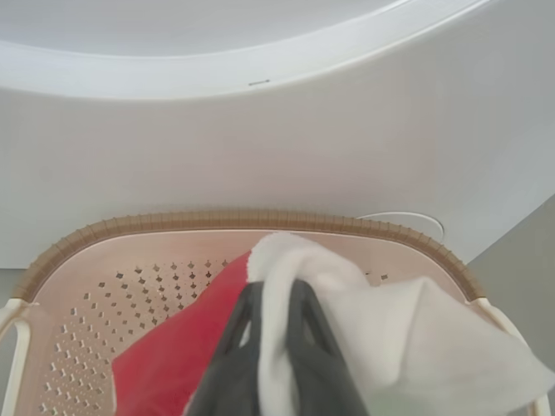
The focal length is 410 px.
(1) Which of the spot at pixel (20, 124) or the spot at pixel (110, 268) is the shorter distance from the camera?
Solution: spot at pixel (20, 124)
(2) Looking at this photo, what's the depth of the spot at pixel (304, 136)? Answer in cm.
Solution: 22.4
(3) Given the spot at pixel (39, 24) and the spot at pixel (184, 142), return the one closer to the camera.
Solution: spot at pixel (39, 24)
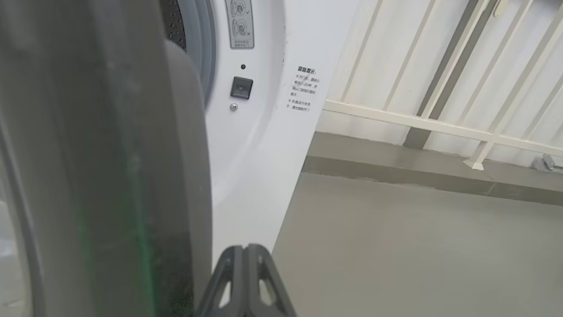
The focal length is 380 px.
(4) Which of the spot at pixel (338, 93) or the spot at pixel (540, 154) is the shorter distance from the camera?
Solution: spot at pixel (338, 93)
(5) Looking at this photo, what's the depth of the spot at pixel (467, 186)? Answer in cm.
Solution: 162.7
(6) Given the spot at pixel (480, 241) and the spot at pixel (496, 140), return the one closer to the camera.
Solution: spot at pixel (480, 241)
